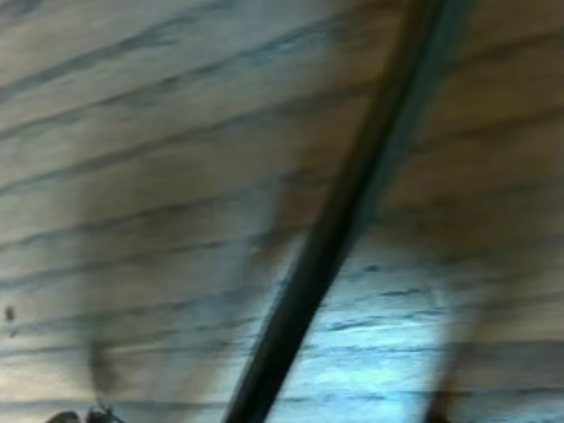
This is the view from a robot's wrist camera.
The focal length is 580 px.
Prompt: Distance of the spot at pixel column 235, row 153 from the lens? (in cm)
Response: Close to 7.9 cm.

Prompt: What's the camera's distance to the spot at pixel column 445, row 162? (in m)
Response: Approximately 0.075 m.

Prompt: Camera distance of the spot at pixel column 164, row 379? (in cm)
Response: Close to 9.9 cm.

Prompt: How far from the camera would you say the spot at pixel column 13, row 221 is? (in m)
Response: That's 0.089 m.

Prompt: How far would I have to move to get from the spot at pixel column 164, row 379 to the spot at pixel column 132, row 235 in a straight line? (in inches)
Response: I'd say 1.1 in.

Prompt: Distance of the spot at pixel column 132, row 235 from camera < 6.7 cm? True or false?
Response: false

